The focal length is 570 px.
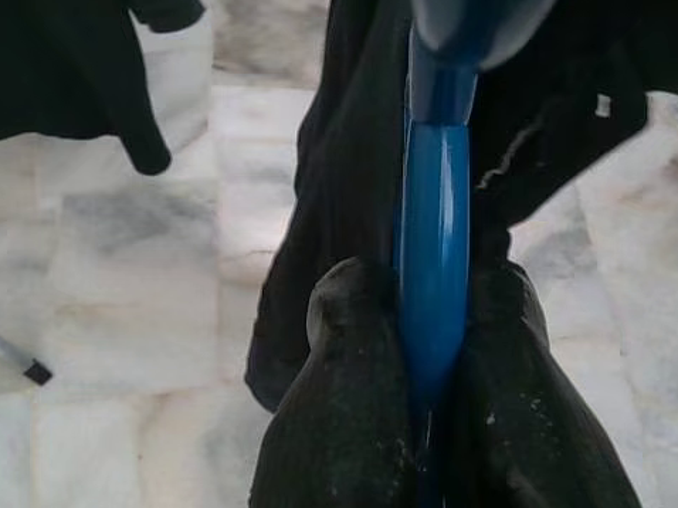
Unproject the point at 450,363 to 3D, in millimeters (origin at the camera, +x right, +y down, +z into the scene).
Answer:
(14, 14, 72)

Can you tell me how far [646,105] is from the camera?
139 mm

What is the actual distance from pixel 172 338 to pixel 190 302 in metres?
0.059

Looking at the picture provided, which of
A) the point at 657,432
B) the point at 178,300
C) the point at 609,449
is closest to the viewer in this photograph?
the point at 609,449

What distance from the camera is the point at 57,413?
0.803m

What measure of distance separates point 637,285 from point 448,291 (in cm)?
89.5

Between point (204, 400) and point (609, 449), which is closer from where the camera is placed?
point (609, 449)

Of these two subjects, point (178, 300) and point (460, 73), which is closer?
point (460, 73)

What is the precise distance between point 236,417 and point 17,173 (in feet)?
1.864

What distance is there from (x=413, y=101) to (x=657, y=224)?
958 millimetres

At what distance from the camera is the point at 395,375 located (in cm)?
6.6

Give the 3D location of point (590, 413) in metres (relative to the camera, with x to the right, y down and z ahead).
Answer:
(0.030, 0.019, 0.065)

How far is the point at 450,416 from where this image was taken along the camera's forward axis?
0.072 meters

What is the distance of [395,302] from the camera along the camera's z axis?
79 mm

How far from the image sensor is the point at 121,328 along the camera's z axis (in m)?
0.855

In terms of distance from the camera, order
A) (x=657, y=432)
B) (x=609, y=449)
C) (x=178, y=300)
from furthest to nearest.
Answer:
(x=178, y=300) > (x=657, y=432) > (x=609, y=449)

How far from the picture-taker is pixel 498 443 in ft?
0.193

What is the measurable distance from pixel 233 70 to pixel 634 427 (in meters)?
0.895

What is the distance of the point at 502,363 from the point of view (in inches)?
2.65

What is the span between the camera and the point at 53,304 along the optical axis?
2.879 ft

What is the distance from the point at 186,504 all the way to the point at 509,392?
30.46 inches

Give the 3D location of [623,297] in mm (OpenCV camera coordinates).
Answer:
(435, 66, 839)

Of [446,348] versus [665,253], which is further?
[665,253]
